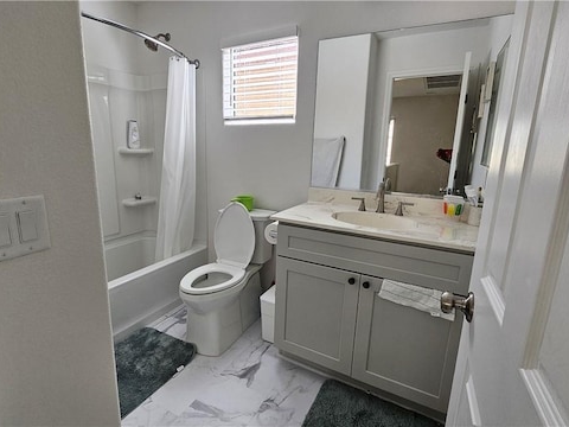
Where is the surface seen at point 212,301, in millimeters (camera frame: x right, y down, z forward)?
(-440, 534, 1846)

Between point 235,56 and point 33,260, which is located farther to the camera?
point 235,56

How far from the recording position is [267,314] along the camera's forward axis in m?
2.02

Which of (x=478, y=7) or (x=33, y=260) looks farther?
(x=478, y=7)

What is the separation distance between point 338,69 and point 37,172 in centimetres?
181

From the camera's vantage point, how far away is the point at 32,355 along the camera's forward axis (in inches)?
24.6

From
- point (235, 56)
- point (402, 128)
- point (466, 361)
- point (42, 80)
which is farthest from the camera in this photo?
point (235, 56)

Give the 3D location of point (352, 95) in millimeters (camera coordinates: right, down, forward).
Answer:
(413, -732, 1973)

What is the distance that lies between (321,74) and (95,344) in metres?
1.89

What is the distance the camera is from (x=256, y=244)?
2193 mm

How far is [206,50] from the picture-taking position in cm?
233

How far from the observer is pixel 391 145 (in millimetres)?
1925

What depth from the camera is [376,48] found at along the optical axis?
6.20ft

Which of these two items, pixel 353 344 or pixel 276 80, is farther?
pixel 276 80

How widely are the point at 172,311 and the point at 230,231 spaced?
820 mm

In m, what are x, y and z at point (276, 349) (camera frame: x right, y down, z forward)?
(-0.06, 0.88, 2.01)

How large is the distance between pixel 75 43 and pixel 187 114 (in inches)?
70.4

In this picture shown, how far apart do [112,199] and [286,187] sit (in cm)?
153

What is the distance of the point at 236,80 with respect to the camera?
2319mm

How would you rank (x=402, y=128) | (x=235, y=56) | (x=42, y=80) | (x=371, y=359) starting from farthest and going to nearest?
1. (x=235, y=56)
2. (x=402, y=128)
3. (x=371, y=359)
4. (x=42, y=80)

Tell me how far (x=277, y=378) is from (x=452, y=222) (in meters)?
1.30

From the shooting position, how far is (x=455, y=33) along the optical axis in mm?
1713

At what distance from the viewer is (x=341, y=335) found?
1.65 m
